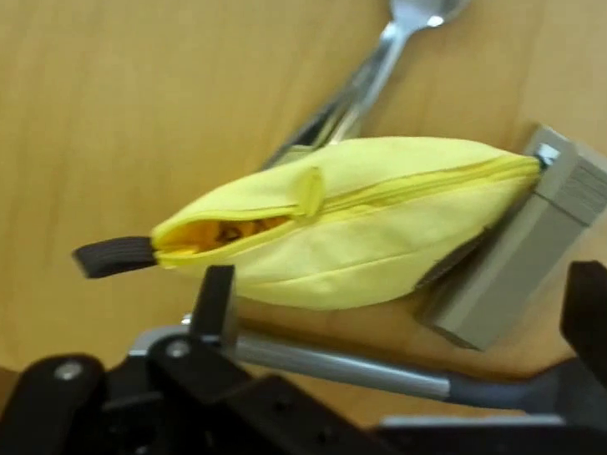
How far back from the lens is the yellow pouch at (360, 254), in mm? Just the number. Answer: 313
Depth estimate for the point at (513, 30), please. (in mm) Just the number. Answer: 354
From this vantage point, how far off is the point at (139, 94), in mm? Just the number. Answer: 342
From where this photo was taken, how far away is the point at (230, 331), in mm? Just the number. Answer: 143
